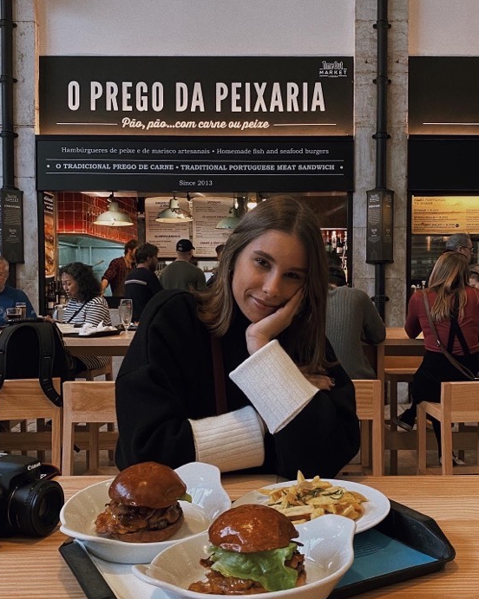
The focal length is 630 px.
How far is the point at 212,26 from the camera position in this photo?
738cm

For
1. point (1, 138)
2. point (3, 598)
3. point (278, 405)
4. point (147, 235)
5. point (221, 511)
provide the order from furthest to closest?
1. point (147, 235)
2. point (1, 138)
3. point (278, 405)
4. point (221, 511)
5. point (3, 598)

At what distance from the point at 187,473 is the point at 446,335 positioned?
3.27 meters

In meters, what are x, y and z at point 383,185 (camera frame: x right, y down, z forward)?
(1.66, -1.31, 7.26)

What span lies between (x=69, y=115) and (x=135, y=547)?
7.10m

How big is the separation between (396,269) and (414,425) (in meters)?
2.75

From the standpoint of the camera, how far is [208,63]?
741 centimetres

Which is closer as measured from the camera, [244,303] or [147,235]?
[244,303]

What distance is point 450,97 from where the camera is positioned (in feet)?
24.1

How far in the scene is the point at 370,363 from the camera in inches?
187

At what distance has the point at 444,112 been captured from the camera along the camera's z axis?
290 inches

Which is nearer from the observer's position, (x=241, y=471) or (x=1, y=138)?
(x=241, y=471)

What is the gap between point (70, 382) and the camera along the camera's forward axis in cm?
245

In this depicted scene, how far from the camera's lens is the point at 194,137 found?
24.3 feet

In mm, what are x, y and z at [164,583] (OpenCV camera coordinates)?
(-98, 371, 819)

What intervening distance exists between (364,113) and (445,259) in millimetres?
3574

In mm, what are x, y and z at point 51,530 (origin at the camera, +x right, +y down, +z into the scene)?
(-369, 455, 1235)

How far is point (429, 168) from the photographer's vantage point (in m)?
7.35

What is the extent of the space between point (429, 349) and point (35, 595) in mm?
3741

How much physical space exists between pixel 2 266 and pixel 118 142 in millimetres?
2412

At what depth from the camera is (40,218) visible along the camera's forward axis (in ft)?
24.0

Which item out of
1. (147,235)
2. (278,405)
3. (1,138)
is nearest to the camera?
(278,405)

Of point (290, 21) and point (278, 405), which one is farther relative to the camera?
point (290, 21)
